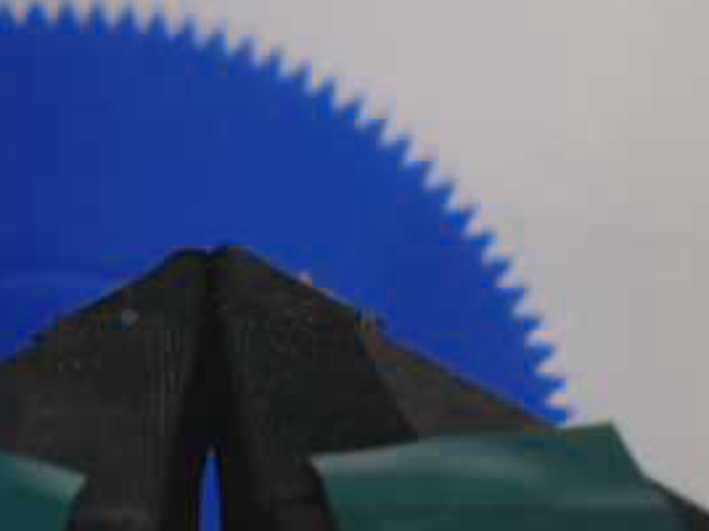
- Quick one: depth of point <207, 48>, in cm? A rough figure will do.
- 25 cm
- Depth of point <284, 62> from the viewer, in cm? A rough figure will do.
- 26 cm
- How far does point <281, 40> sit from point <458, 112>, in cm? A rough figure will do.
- 3 cm
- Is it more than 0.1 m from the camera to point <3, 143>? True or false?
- True
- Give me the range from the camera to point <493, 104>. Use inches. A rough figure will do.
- 10 in
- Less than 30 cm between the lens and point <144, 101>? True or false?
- True
